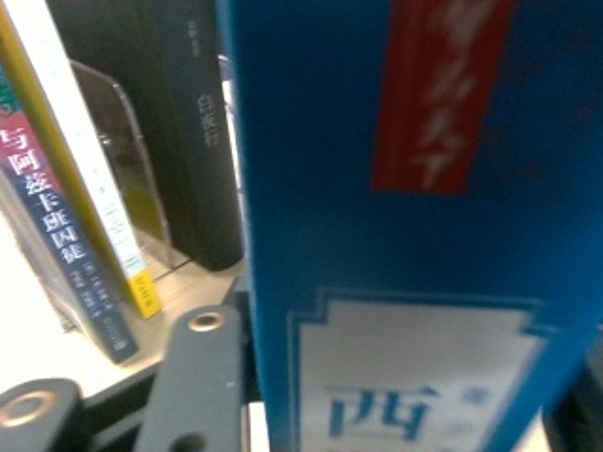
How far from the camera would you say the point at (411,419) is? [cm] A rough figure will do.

7 centimetres.

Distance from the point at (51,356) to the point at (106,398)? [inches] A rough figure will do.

approx 9 inches

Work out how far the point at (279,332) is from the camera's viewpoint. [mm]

Around 58 millimetres.

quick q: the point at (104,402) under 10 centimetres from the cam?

Yep

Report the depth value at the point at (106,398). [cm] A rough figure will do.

Close to 7 centimetres.

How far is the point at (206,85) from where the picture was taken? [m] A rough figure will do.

It's about 0.25 metres away.

